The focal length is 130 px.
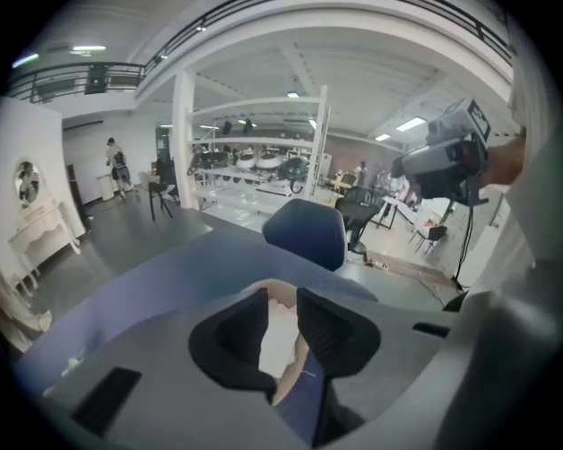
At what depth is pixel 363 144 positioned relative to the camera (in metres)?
4.76

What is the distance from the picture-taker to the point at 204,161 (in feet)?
5.67

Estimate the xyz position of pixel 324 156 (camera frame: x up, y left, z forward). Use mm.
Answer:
(3236, -2043, 5800)

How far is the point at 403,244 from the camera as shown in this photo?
227.4cm

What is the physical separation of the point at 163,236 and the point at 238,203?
3.718 ft

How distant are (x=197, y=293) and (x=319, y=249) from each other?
52.0 cm

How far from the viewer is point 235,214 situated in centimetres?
237.0

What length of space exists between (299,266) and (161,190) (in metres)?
2.38

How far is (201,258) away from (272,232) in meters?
0.40

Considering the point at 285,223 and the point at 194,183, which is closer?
the point at 285,223

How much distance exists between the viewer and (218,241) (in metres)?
0.47

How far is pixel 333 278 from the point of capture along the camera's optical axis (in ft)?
1.22

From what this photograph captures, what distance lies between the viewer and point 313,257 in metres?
0.64

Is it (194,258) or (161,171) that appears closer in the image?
(194,258)

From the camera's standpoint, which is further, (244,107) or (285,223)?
(244,107)

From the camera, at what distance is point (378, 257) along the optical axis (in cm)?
175.1

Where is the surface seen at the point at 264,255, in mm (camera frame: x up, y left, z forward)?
(-100, 55, 442)
